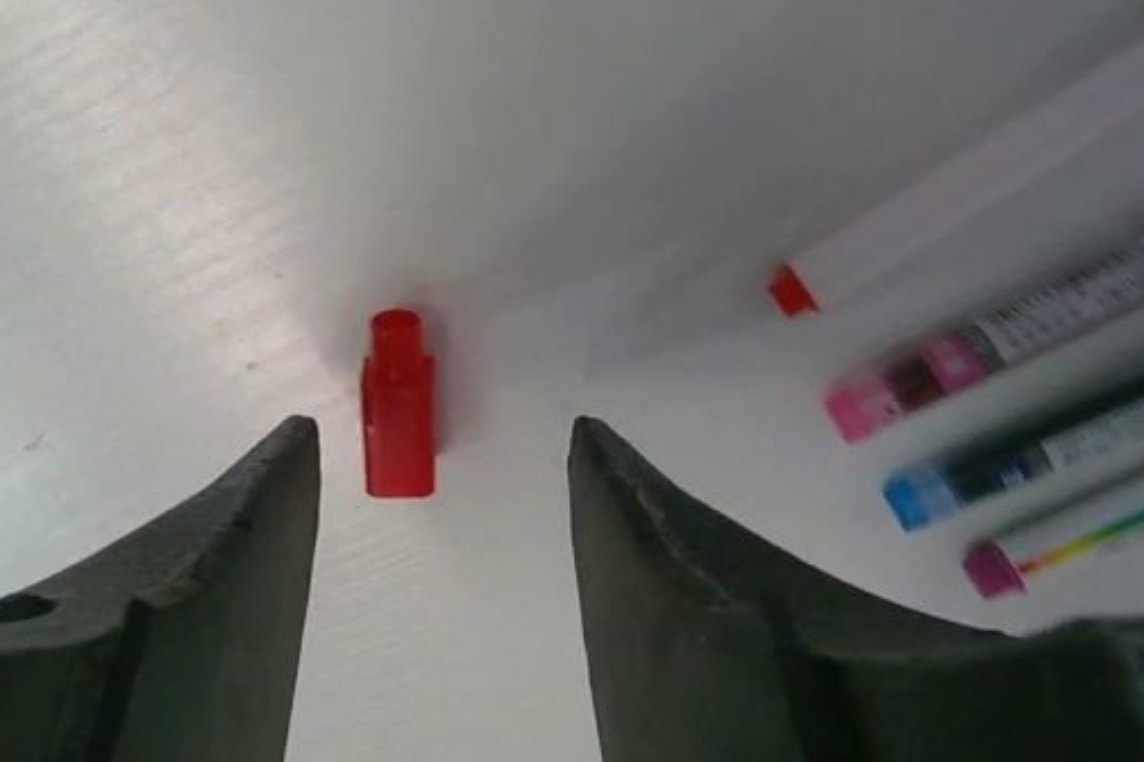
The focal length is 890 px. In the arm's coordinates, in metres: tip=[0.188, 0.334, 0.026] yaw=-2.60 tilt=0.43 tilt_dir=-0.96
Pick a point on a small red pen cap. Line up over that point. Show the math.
Small red pen cap: at (398, 373)
Going straight down, the gripper lands at: (444, 409)
Error right in the picture ≈ -0.008 m
Error up in the picture ≈ 0.007 m
Picture right, in the arm's axes = (cos(yaw), sin(yaw)) = (cos(-2.60), sin(-2.60)) = (-0.857, -0.516)
Picture up, in the arm's axes = (-sin(yaw), cos(yaw)) = (0.516, -0.857)
Move = error right × picture right + error up × picture up = -0.008 × (-0.857, -0.516) + 0.007 × (0.516, -0.857) = (0.010, -0.002) m
New position = tip + move = (0.188, 0.334) + (0.010, -0.002) = (0.198, 0.332) m
Length of the move = √(0.010² + (-0.002)²) = 0.010 m
Lined up to begin with (within 0.02 m)? 0.010 < 0.02, so yes
